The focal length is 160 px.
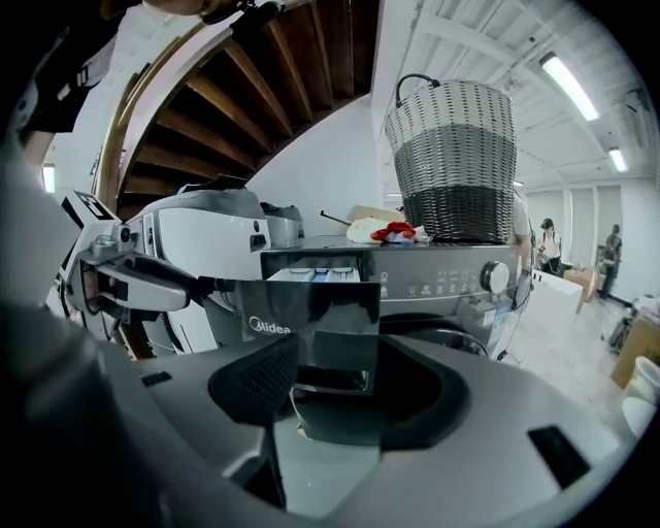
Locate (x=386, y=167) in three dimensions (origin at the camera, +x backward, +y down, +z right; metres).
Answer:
(-3.882, -2.603, 1.483)

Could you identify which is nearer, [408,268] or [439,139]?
[408,268]

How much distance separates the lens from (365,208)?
1.615 metres

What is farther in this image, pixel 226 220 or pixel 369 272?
pixel 226 220

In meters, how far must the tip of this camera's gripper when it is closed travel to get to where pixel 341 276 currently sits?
0.167

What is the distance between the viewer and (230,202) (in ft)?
1.626

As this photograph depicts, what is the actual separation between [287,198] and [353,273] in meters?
1.636

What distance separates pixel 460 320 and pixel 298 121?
2.040 m

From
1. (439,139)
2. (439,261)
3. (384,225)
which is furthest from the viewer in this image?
(384,225)

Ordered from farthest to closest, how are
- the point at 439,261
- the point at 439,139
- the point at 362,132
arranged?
the point at 362,132 → the point at 439,139 → the point at 439,261

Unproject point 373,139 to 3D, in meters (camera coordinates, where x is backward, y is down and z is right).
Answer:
(-1.485, -1.373, 0.459)

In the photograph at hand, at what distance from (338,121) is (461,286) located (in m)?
1.983

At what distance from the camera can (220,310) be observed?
0.126 metres

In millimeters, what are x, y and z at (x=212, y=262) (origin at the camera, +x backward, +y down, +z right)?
(-438, 9, -400)

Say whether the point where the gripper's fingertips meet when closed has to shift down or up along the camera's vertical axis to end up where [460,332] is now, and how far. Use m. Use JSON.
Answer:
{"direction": "down", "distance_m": 0.098}

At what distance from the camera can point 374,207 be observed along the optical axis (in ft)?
5.522

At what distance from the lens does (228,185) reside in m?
0.566

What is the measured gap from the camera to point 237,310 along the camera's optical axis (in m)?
0.122

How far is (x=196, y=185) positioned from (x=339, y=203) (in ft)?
4.519

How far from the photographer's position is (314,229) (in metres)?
1.736

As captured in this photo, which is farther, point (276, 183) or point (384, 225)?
point (276, 183)

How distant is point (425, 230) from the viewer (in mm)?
382

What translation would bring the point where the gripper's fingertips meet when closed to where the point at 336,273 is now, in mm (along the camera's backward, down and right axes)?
(-182, -26, 13)

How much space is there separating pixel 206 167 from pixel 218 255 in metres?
1.286

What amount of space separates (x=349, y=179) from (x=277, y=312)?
1.764 m

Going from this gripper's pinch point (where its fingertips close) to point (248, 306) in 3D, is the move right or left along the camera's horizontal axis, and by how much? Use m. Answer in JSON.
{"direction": "left", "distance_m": 0.066}

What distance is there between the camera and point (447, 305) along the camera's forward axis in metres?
0.250
